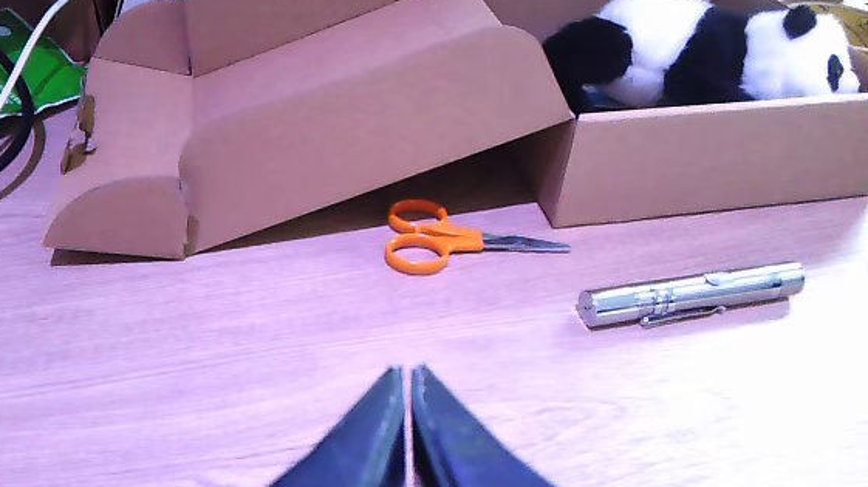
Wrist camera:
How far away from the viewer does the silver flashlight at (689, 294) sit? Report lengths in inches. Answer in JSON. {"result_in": 12.7}
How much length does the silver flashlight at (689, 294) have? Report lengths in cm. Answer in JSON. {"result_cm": 11.0}
